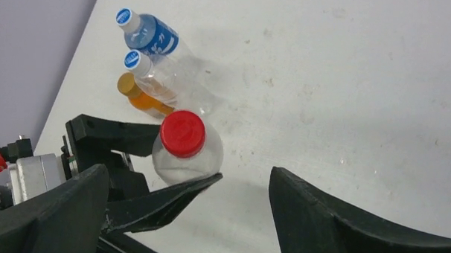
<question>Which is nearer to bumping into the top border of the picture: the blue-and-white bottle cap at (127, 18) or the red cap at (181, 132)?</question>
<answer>The blue-and-white bottle cap</answer>
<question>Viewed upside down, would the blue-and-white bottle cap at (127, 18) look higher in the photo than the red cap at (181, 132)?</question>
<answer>No</answer>
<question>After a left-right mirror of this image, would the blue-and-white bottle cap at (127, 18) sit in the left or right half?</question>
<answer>Right</answer>
